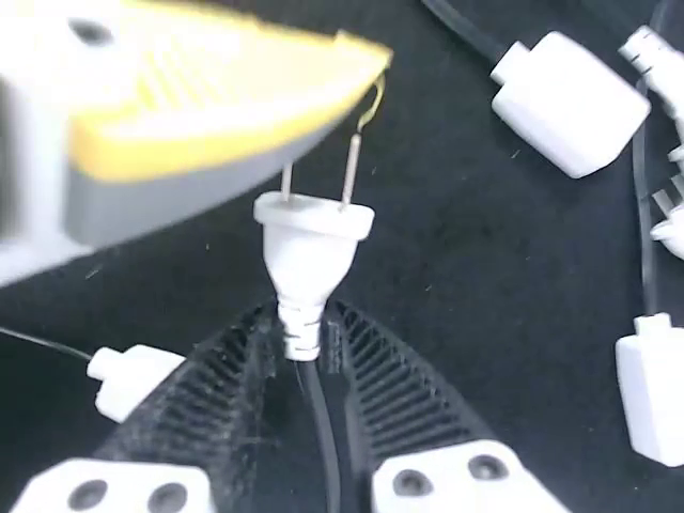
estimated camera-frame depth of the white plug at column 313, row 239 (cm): 11.2
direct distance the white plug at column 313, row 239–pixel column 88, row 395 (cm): 12.1
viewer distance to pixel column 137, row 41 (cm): 6.0
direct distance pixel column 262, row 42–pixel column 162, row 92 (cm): 2.5
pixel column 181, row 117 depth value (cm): 6.1
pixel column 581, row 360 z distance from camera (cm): 20.0
